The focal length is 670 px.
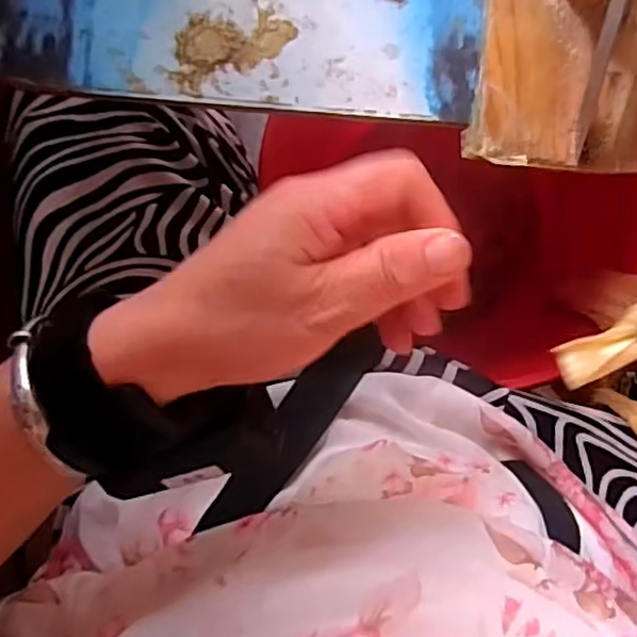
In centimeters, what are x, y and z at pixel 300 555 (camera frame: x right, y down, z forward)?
(-0.5, 9.7, 29.1)

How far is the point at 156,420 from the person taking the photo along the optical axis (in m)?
0.250

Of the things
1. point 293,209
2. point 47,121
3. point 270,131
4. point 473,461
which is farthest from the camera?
point 270,131

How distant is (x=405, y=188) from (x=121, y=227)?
220 millimetres

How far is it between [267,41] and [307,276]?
14.0 cm

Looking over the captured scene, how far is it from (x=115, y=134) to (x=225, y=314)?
0.760 feet

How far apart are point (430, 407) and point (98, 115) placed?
0.259 m

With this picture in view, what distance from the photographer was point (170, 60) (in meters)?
0.304

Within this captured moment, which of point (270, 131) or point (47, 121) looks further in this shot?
point (270, 131)

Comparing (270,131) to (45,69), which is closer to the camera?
(45,69)

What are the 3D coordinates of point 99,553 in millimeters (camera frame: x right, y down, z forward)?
(-109, 118, 373)

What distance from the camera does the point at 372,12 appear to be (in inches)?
11.72

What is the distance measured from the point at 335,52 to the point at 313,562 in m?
0.223

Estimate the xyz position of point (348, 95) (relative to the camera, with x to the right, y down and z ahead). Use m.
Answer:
(0.015, -0.104, 0.302)

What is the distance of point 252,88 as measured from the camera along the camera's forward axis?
30.4cm

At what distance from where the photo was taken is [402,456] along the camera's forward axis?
0.348 metres

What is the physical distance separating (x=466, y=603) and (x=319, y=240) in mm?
155

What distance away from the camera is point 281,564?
0.289 metres

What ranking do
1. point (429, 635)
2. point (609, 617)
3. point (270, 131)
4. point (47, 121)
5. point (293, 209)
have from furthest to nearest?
point (270, 131) → point (47, 121) → point (609, 617) → point (429, 635) → point (293, 209)

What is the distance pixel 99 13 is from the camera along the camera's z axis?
30.4 cm

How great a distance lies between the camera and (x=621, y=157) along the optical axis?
0.917 feet

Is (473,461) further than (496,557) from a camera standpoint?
Yes

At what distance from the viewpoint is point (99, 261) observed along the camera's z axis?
15.58 inches
